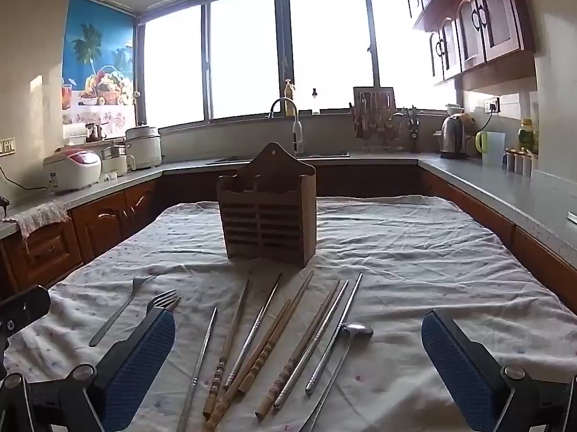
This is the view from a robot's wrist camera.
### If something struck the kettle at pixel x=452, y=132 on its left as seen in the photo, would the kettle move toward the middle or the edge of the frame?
The edge

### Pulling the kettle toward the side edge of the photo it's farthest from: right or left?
Left

